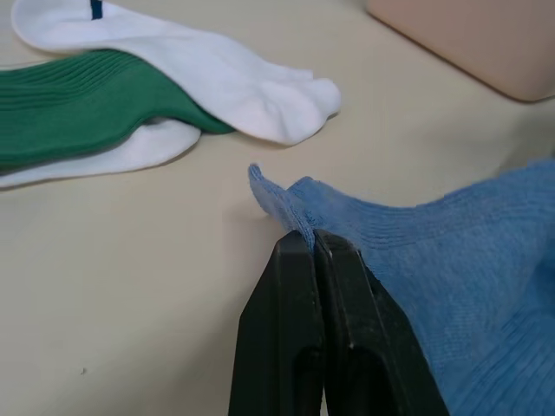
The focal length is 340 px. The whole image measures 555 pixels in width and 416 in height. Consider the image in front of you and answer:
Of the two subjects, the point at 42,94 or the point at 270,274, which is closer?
the point at 270,274

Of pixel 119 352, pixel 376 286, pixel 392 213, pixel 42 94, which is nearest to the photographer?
pixel 376 286

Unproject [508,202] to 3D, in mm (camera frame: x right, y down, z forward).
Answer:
(83, -2, 120)

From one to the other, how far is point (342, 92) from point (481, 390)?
19.7 centimetres

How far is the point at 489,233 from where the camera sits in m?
0.116

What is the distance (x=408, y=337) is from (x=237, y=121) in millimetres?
145

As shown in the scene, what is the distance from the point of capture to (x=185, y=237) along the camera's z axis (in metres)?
0.139

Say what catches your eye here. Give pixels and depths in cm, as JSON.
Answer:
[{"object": "light blue sock", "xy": [286, 204], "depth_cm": 10.1}]

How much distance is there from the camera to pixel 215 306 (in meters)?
0.122

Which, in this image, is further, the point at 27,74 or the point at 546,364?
the point at 27,74

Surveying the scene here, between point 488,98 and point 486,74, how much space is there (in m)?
0.030

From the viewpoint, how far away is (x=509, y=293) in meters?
0.111

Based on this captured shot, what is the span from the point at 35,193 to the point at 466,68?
342mm

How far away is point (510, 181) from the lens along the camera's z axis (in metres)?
0.124

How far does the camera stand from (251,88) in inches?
7.99

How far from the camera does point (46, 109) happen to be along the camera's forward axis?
0.535ft

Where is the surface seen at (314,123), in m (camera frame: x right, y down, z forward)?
(0.024, -0.049, 0.200)

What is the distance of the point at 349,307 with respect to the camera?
0.202 ft
